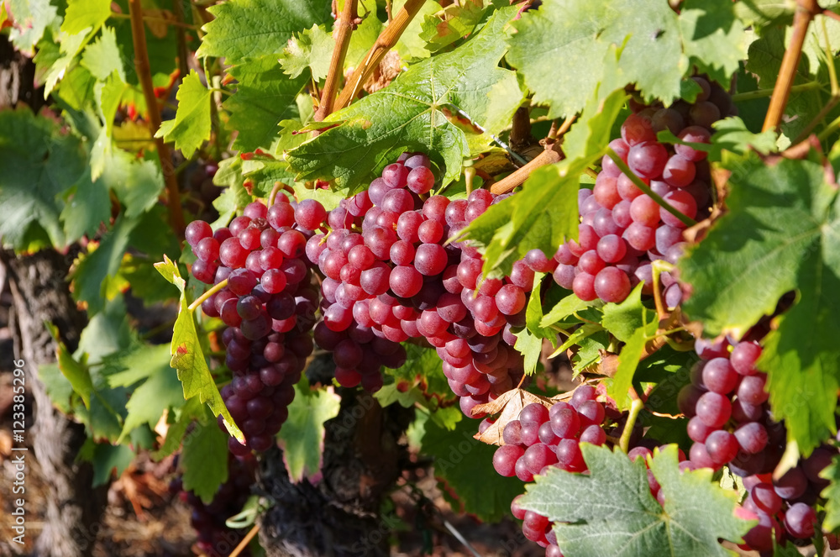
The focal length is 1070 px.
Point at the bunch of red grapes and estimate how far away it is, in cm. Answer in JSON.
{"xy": [415, 284], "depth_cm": 53.6}
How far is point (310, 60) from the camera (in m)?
0.654
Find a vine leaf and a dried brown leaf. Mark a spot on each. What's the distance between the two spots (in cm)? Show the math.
Vine leaf: at (415, 114), depth: about 57.7 cm
Dried brown leaf: at (507, 412), depth: about 57.5 cm
Difference across the image: about 16.7 cm
Depth difference = 57.7 - 57.5 = 0.2 cm
Total distance = sqrt(difference across the image^2 + depth difference^2) = sqrt(16.7^2 + 0.2^2) = 16.7 cm
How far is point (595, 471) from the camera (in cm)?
49.5
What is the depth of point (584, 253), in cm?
49.8
